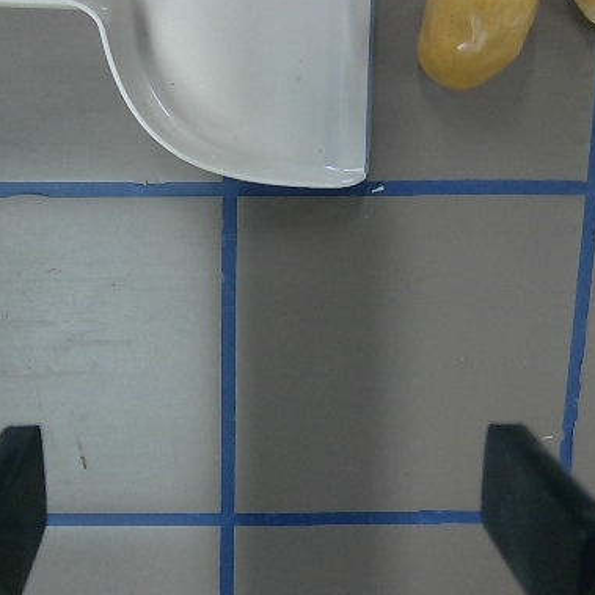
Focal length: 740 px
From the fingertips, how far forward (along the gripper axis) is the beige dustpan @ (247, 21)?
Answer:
33.4 cm.
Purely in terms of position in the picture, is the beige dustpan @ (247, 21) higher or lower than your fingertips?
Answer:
Higher.
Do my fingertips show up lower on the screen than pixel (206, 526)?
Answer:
No.
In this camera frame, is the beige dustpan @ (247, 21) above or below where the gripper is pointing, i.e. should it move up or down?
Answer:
Up.
